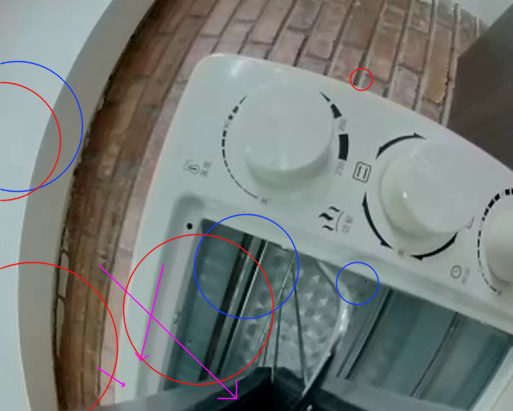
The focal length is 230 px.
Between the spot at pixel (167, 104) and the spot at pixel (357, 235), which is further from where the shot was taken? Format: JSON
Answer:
{"estimate": "spot at pixel (167, 104)"}
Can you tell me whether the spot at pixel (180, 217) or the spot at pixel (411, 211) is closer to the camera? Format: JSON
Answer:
{"estimate": "spot at pixel (411, 211)"}
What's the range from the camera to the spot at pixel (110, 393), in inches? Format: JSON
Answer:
{"estimate_in": 16.2}
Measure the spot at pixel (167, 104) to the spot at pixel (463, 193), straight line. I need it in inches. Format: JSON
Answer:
{"estimate_in": 19.9}
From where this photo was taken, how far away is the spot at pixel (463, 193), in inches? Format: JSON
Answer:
{"estimate_in": 3.3}
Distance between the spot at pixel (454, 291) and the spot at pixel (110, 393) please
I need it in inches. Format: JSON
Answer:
{"estimate_in": 28.2}
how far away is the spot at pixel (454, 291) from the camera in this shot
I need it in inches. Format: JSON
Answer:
{"estimate_in": 3.4}
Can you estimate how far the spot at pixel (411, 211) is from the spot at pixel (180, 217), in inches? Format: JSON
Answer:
{"estimate_in": 4.0}
